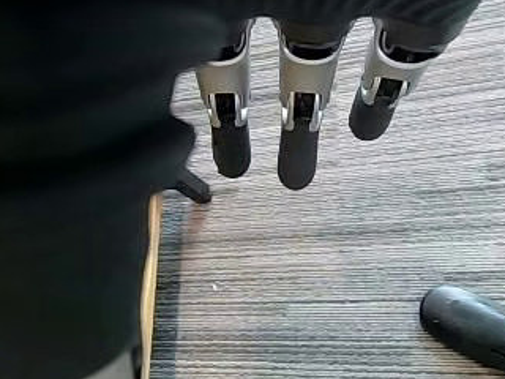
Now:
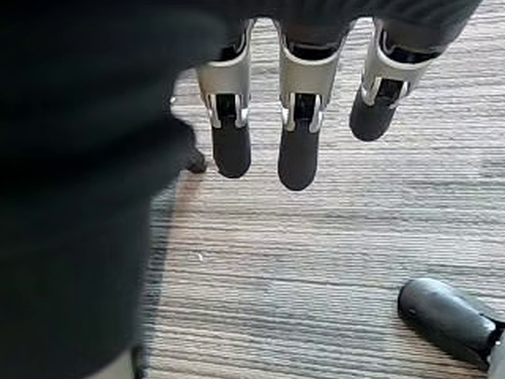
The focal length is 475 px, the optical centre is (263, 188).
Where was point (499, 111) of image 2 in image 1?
[497, 115]
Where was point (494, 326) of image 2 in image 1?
out of view
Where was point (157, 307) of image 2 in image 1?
[175, 342]
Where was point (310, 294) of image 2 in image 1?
[330, 314]
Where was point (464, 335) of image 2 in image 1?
[493, 341]
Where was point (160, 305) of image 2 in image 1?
[178, 340]
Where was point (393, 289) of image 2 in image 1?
[414, 301]
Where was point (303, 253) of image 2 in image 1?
[319, 273]
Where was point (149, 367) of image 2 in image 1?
out of view
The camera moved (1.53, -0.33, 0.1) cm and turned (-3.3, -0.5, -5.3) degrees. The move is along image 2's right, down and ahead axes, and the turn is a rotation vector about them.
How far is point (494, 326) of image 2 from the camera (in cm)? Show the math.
Match in image 1: out of view, so can't triangulate
Depth by eye ~ 48.7 cm
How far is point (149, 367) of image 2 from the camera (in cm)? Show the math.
Match in image 1: out of view, so can't triangulate
Depth by eye ~ 61.4 cm
